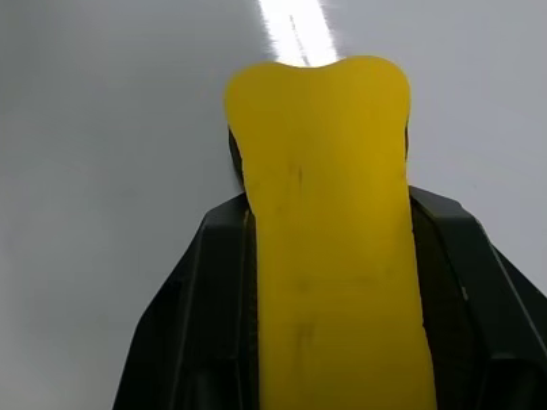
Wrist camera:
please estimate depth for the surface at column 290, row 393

~0.075 metres.

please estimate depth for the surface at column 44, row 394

~0.113 metres.

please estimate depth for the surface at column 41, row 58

~0.121 metres.

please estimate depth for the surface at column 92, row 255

~0.115 metres.

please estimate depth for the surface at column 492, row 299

~0.066 metres.

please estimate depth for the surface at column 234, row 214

~0.084 metres.

